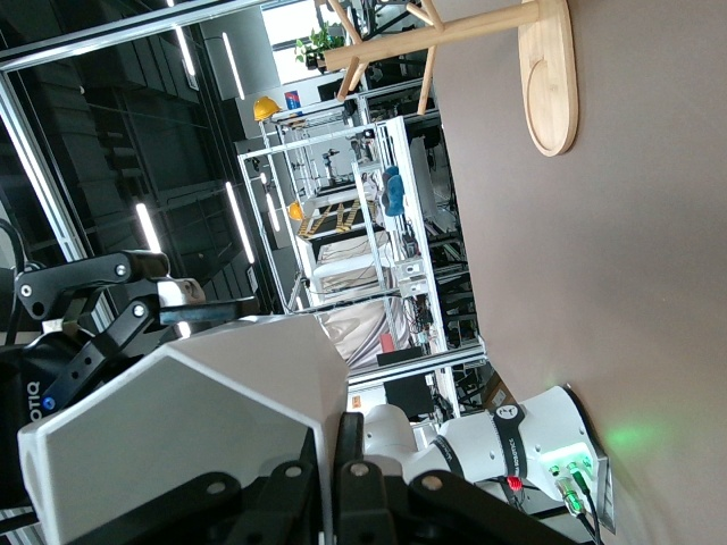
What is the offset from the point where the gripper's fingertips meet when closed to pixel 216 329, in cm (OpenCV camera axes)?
(-4.9, -3.8, 1.0)

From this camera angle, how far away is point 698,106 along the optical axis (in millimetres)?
363

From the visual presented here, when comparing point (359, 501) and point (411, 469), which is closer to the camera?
point (359, 501)

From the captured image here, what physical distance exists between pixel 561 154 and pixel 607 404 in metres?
0.376

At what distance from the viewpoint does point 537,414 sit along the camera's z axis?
2.495 feet

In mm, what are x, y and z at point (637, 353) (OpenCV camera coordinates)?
(336, 98, 540)

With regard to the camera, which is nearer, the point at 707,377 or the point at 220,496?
the point at 220,496

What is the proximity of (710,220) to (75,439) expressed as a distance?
470 millimetres

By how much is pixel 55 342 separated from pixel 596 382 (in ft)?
2.269

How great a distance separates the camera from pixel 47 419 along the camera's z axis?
0.144m

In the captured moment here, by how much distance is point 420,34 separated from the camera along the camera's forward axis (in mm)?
568

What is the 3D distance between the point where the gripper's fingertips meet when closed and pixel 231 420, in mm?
55

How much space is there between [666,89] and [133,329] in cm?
47.3

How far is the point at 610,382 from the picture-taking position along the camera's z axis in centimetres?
62.9

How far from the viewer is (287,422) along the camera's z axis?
19.8cm

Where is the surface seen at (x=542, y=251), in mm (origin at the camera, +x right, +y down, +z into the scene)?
(311, -40, 775)

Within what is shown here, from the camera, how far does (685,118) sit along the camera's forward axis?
0.379 meters

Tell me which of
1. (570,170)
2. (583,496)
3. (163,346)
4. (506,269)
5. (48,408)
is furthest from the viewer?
(506,269)

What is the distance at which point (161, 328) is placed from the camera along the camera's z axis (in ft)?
0.835

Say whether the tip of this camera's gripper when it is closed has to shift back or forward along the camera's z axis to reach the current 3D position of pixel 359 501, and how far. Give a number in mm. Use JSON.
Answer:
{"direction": "back", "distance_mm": 64}

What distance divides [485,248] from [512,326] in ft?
0.720

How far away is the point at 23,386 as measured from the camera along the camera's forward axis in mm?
239

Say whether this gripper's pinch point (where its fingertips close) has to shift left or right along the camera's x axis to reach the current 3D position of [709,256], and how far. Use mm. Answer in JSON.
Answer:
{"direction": "right", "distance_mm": 317}

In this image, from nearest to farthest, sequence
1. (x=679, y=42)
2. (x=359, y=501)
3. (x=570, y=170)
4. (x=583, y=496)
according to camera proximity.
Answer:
1. (x=359, y=501)
2. (x=679, y=42)
3. (x=570, y=170)
4. (x=583, y=496)

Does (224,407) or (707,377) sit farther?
(707,377)

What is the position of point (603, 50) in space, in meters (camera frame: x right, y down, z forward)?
(0.257, -0.242, 0.470)
